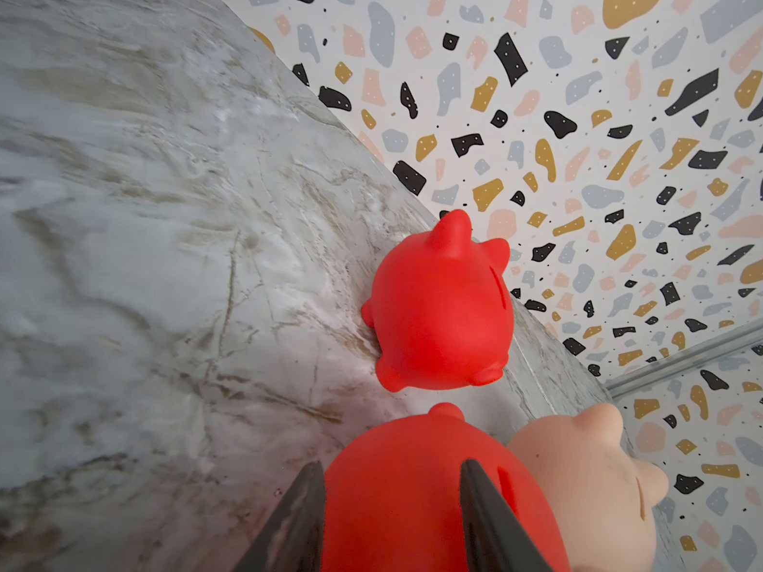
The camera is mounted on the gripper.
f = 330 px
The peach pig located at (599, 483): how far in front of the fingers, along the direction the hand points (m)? 0.075 m in the pointing direction.
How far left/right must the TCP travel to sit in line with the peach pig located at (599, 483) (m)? Close to 0.134 m right.
